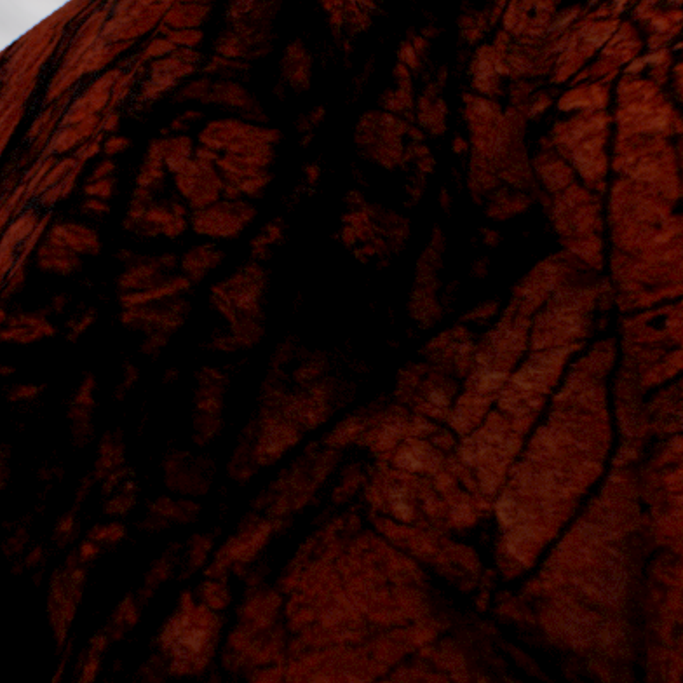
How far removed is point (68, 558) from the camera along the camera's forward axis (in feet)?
14.1

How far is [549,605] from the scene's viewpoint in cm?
384

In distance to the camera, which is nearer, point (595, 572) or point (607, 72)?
point (595, 572)

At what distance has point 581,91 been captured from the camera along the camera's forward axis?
20.9ft

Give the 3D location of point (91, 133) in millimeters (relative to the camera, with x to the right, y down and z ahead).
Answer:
(-2718, -2201, 6492)

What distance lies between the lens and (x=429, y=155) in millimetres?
6378

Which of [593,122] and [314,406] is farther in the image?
[593,122]

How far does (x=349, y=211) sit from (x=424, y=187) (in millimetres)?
931

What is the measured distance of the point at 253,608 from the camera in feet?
12.8

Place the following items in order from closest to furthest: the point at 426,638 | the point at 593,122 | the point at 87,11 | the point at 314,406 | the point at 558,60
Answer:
1. the point at 426,638
2. the point at 314,406
3. the point at 593,122
4. the point at 558,60
5. the point at 87,11

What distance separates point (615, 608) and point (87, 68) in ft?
26.7

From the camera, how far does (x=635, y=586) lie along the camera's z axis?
12.6 ft

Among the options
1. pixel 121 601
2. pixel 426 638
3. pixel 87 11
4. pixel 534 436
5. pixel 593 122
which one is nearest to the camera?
pixel 426 638

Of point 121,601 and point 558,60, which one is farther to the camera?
point 558,60

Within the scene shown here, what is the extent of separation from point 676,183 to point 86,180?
5458 mm

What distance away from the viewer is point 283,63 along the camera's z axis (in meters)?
6.82

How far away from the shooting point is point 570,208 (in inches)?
241

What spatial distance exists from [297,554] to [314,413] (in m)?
1.38

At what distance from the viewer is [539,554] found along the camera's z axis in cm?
408

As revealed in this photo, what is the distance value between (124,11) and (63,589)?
7265 millimetres

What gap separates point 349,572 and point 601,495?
2109 mm

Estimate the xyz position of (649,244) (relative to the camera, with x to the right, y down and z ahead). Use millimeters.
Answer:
(2932, -877, 5466)

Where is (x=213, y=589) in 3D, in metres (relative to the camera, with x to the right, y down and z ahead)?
(-0.97, 1.90, 4.01)
